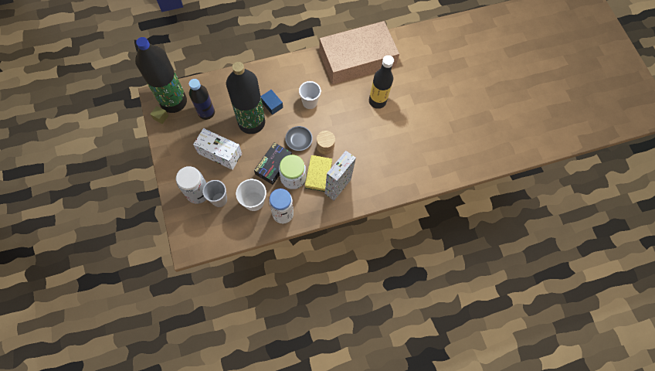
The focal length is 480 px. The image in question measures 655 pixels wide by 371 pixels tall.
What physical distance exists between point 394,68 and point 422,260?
0.854m

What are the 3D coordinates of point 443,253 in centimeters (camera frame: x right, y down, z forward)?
(50.2, 29.2, 206.9)

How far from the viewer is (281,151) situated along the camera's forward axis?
1476 millimetres

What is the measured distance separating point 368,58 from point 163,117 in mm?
685

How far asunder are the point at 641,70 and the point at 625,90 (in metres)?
0.108

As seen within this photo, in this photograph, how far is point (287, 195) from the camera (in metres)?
1.313

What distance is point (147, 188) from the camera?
2122 millimetres

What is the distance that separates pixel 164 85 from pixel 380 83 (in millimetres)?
639

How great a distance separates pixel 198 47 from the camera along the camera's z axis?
2380 millimetres

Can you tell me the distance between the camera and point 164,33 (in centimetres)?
240.1

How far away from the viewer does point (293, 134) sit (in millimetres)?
1532

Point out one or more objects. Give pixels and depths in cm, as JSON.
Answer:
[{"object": "cup", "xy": [215, 192], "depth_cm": 144.8}, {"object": "block", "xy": [272, 102], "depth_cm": 153.4}, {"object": "bottle", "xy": [201, 100], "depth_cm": 143.2}, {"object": "bowl", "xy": [299, 138], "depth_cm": 152.8}]

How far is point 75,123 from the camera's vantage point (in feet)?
7.274

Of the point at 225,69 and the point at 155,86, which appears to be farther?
the point at 225,69

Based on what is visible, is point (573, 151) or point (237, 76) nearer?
point (237, 76)

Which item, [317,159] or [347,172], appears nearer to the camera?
[347,172]

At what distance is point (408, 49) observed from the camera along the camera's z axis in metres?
1.663

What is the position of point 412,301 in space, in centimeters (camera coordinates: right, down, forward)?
(35.2, 48.1, 199.5)
